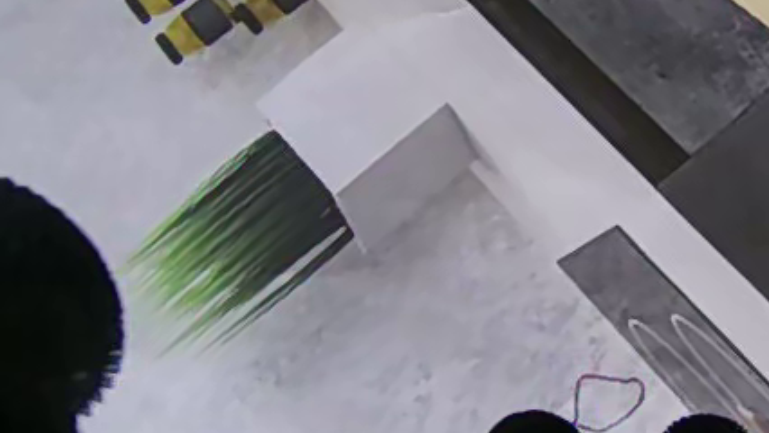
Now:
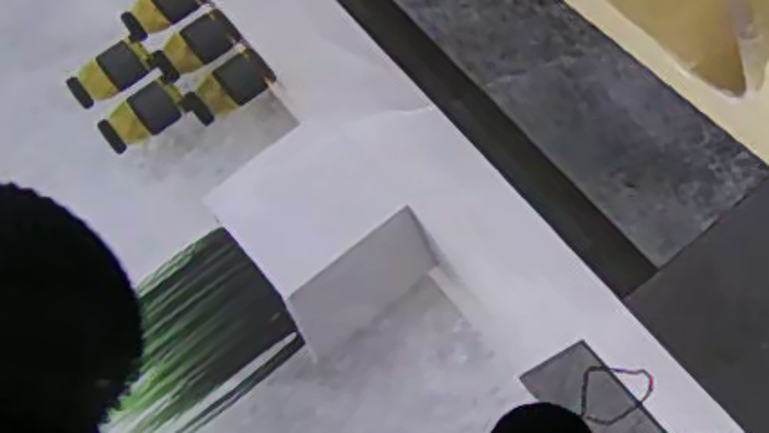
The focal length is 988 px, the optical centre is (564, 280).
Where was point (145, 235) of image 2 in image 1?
[198, 144]
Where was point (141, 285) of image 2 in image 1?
[199, 189]
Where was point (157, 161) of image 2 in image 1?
[211, 70]
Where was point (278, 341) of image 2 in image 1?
[329, 235]
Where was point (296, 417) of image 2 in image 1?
[347, 305]
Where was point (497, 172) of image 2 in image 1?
[532, 66]
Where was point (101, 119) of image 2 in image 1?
[159, 33]
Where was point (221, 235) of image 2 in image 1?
[273, 138]
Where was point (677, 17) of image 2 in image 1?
out of view
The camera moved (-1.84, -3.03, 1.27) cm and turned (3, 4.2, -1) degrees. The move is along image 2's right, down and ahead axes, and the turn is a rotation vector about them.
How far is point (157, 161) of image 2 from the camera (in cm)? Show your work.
Same point in image 1: (211, 70)
Lens distortion: small
Without the rotation = (211, 70) rotated by (-3, -4.2, 1) degrees = (134, 111)
Parallax in y = 111 − 161 = -50 px
Pixels from centre = 111 − 280 = -169 px
Depth = (focal length × move down − pixels from centre × move ahead) / parallax = (988 × (-3.03) − (-169) × 1.27) / (-50) = (-2993.64 − (-214.63)) / (-50) = -2779.01 / (-50) = 55.6 cm
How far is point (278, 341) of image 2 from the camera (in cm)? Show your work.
Same point in image 1: (329, 235)
Lens distortion: small
Without the rotation = (329, 235) rotated by (-3, -4.2, 1) degrees = (252, 282)
Parallax in y = 282 − 341 = -59 px
Pixels from centre = 282 − 280 = 2 px
Depth = (focal length × move down − pixels from centre × move ahead) / parallax = (988 × (-3.03) − 2 × 1.27) / (-59) = (-2993.64 − 2.54) / (-59) = -2996.18 / (-59) = 50.8 cm
